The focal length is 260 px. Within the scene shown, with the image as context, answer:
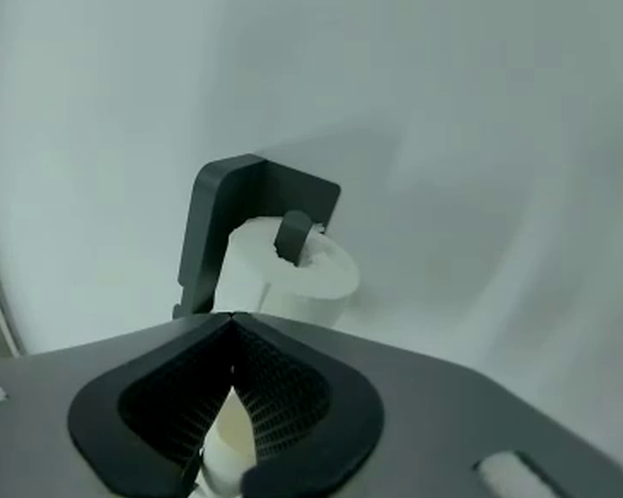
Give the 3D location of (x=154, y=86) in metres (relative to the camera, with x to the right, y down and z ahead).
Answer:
(-0.139, -0.146, 0.173)

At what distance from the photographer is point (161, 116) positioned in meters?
0.189

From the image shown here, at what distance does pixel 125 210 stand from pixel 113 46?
190 millimetres

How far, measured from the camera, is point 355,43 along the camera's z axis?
0.152 m

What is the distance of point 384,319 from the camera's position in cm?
28.5

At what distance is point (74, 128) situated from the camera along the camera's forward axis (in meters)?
0.199

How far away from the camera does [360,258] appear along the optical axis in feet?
0.822

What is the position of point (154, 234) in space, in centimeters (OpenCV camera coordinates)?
(-18.0, -1.0, 26.5)

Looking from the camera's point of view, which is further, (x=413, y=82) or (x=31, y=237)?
(x=31, y=237)

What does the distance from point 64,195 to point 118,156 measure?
5.59 inches

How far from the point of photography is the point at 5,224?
300 mm

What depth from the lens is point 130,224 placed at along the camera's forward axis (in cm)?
26.1

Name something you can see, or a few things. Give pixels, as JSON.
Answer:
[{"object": "holder", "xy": [239, 212]}]

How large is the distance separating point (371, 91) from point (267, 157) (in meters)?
0.098

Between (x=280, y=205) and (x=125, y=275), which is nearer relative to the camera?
(x=280, y=205)

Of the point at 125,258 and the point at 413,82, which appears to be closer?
the point at 413,82

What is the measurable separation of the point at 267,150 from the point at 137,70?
0.504ft

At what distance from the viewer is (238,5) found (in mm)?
136
